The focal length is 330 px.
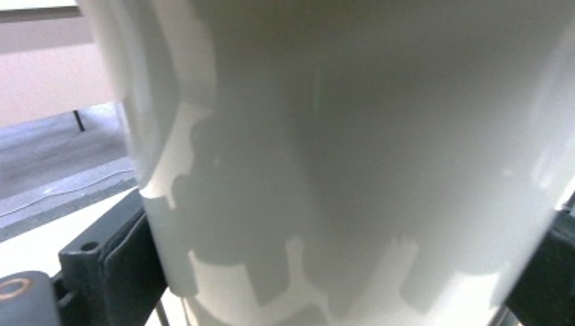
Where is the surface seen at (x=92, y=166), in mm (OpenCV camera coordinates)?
(-929, 15, 1603)

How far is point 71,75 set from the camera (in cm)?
128.5

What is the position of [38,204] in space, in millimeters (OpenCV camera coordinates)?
(-1005, 168, 1360)

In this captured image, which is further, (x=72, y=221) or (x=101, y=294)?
(x=72, y=221)

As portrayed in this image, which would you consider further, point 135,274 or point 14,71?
point 14,71

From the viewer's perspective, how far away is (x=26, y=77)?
3.923 feet

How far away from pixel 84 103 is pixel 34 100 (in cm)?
16.6

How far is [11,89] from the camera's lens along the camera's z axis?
1.19 m

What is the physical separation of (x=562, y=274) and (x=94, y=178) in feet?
5.66

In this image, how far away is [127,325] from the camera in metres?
0.07

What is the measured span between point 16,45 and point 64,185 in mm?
599

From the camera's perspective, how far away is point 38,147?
1.74 metres

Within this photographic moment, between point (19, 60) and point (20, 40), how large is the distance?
68 mm

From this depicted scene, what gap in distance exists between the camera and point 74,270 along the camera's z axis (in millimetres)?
62

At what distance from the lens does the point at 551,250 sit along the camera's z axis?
0.06 meters

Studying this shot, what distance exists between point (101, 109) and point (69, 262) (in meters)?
2.41

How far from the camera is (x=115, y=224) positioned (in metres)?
0.07

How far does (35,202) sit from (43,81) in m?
0.49

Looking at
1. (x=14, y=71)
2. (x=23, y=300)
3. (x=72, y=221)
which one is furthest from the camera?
(x=14, y=71)

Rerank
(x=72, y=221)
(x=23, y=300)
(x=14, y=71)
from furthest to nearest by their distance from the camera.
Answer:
(x=14, y=71)
(x=72, y=221)
(x=23, y=300)

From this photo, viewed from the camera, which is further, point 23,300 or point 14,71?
point 14,71

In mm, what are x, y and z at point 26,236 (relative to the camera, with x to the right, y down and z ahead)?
(-209, 59, 269)

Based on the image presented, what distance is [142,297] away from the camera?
0.07 m
